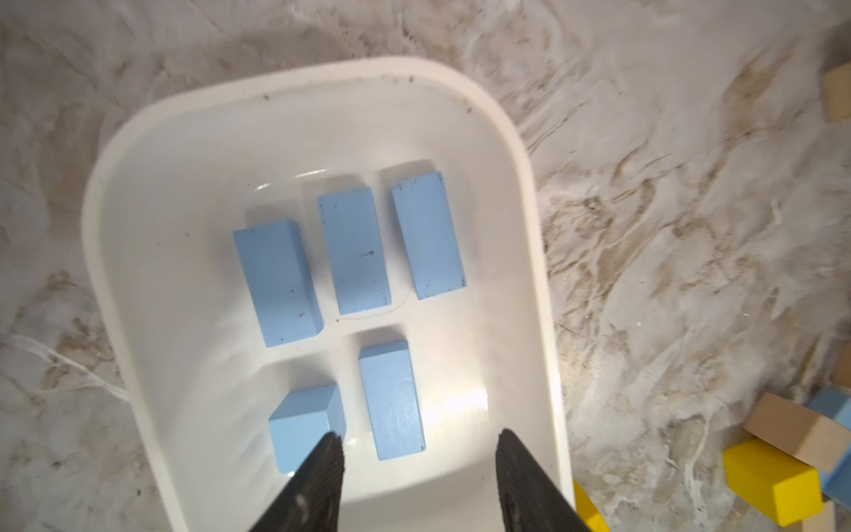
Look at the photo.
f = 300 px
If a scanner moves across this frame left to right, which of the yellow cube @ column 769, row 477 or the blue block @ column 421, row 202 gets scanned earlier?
The blue block.
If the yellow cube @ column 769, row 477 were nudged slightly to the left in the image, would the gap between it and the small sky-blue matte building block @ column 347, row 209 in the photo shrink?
Yes.
